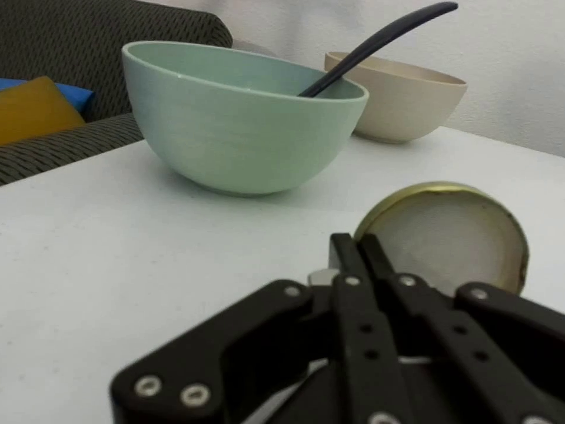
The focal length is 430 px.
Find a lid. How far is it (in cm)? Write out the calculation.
Pixel: (448, 241)
Endpoints: (377, 203), (527, 271)
Apparent size = sqrt((527 - 377)^2 + (271 - 203)^2) = 165 px
True size ≈ 6.8 cm
Distance from the camera = focal length * true size / apparent size = 430 * 6.8 / 165 = 17.7 cm
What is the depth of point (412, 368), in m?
0.094
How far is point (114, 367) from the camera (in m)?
0.138
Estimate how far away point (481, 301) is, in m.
0.116
